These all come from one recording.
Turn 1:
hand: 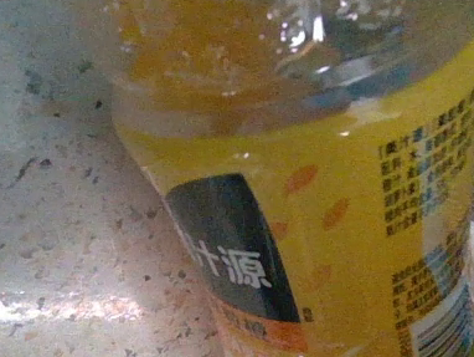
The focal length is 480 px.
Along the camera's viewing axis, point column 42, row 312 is 10.5 centimeters out.
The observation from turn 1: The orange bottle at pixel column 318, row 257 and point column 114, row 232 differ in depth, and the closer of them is the orange bottle at pixel column 318, row 257.
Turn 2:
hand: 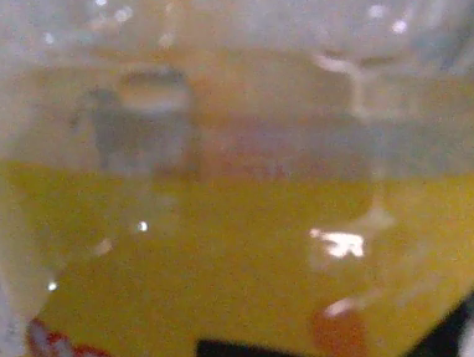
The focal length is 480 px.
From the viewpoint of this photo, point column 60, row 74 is 12.2 centimeters away.
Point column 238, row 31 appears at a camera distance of 13.5 centimeters.
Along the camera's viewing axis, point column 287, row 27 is 13.9 centimeters out.
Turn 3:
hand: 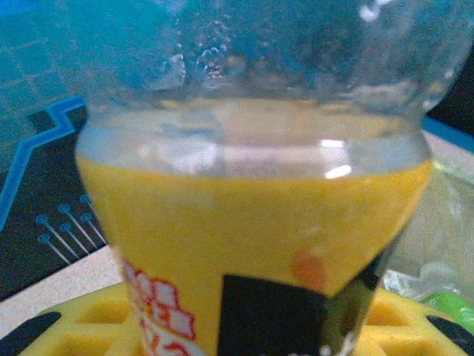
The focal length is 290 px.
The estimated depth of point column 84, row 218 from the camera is 51.6 centimeters.
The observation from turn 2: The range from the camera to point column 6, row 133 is 11.9 centimeters.
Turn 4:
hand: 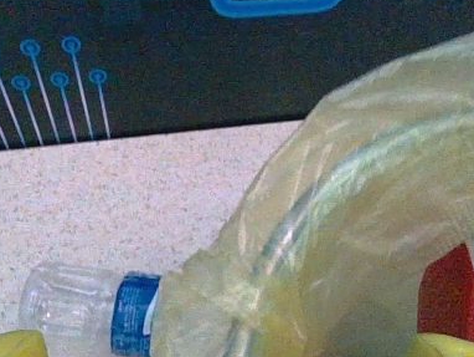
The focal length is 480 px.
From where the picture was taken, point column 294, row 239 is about 14.9 centimeters away.
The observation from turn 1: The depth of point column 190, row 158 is 6.6 centimeters.
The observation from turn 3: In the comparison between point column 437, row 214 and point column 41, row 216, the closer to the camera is point column 437, row 214.
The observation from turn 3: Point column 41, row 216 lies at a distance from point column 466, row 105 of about 91.6 centimeters.
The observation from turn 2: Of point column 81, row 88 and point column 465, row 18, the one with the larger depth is point column 465, row 18.
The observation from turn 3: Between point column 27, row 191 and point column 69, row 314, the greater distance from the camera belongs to point column 27, row 191.
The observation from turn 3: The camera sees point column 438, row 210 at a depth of 26.6 centimeters.
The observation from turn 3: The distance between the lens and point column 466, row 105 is 67.1 centimeters.
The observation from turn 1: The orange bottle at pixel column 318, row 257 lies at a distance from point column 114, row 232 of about 5.6 centimeters.
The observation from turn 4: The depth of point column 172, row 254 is 45.5 centimeters.
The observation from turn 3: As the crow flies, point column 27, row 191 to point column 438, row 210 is 53.5 centimeters.
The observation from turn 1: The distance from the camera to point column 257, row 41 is 6.0 centimeters.
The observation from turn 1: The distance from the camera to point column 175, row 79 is 6.5 centimeters.
